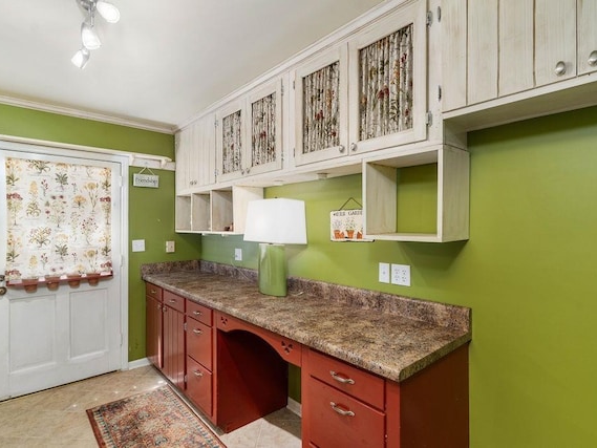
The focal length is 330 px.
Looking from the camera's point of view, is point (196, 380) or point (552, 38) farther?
point (196, 380)

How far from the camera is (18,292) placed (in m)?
2.70

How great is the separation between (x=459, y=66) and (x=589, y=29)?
0.39 meters

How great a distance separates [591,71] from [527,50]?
21cm

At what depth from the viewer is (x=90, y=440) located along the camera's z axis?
2.17 m

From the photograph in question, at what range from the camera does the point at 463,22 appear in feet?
4.22

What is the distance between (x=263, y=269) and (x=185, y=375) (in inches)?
43.7

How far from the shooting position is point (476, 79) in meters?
1.26

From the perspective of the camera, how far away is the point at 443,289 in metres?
1.67

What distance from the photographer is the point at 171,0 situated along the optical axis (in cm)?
149

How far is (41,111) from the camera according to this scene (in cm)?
277

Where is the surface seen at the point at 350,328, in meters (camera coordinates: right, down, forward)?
(0.25, 0.51, 1.58)

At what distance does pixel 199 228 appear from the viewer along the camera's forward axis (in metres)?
3.22

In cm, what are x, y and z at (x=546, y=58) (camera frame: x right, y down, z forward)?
(82, -55, 109)

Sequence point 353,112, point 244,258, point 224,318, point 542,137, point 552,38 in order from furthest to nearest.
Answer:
point 244,258
point 224,318
point 353,112
point 542,137
point 552,38

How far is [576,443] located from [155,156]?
3.61 meters

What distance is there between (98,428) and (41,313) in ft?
3.83

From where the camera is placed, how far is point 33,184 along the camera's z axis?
2754mm

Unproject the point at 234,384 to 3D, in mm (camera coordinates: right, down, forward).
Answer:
(-444, 1112, 2259)

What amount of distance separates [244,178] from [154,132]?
155cm

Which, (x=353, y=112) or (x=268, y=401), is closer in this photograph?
(x=353, y=112)

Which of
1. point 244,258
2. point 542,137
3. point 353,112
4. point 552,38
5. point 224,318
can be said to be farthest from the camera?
point 244,258

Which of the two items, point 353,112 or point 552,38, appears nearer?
point 552,38
